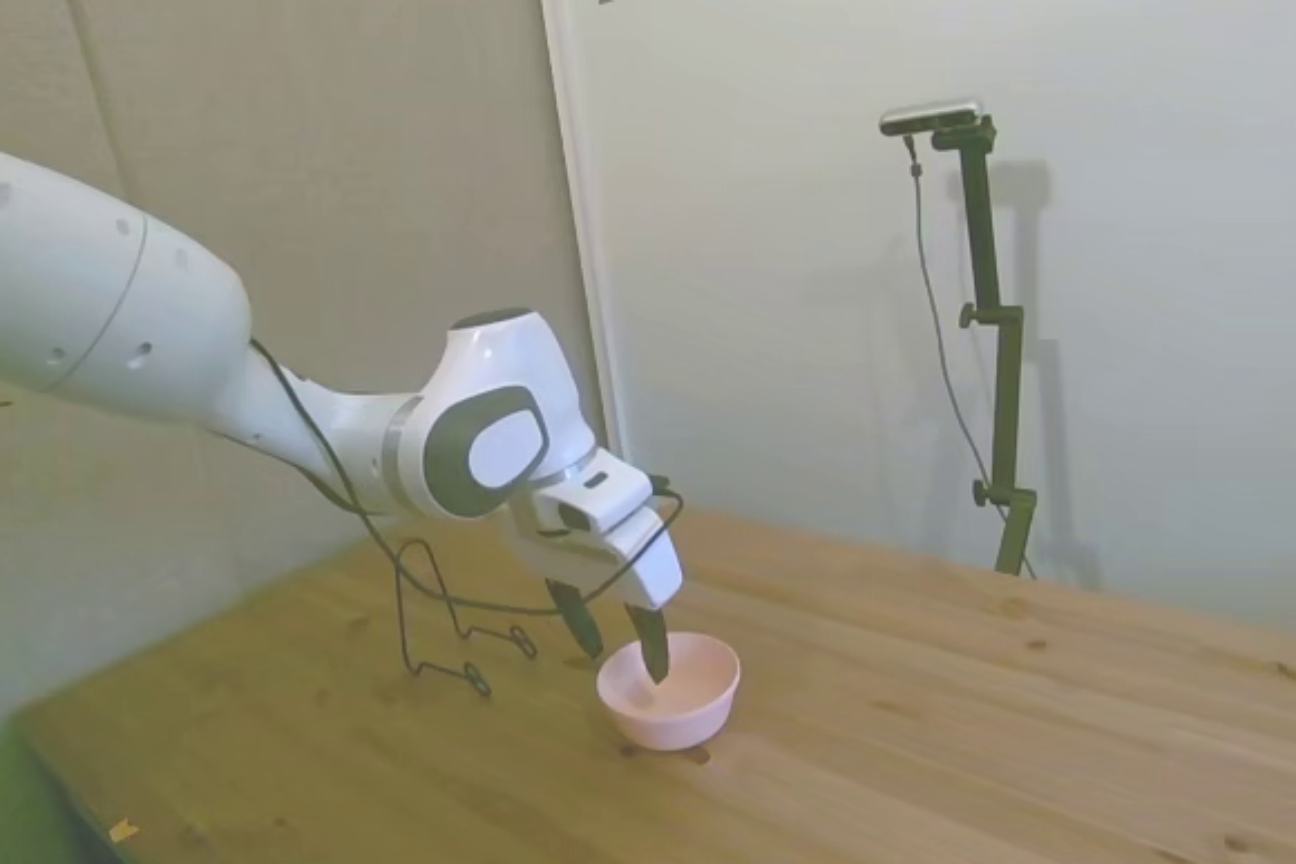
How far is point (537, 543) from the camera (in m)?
0.78
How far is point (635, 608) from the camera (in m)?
0.73
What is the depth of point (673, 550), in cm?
70.2
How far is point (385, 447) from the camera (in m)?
0.63
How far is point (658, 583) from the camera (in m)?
0.69
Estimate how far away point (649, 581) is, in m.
0.68
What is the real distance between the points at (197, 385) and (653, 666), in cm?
44.5
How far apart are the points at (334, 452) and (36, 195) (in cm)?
28.9
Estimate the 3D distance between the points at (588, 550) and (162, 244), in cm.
39.9
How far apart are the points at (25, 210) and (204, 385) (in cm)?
11.9
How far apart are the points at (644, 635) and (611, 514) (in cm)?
13.3
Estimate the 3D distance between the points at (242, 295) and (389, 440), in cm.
16.1
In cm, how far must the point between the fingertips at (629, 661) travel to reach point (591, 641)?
4.3
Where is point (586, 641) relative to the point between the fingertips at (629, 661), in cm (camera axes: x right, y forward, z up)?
-4.0, 1.7, 1.3
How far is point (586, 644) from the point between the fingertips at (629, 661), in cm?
4.5
